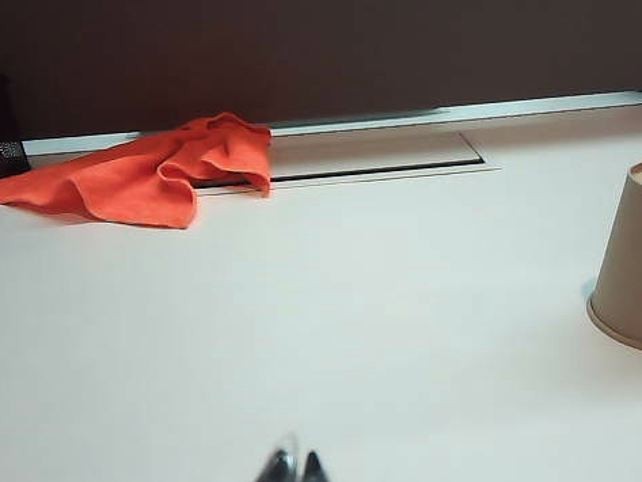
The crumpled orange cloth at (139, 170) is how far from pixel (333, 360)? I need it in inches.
Around 13 inches.
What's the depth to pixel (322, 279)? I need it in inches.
Around 17 inches.
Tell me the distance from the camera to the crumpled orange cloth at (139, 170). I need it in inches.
Around 24 inches.
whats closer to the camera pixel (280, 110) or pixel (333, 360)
Pixel (333, 360).
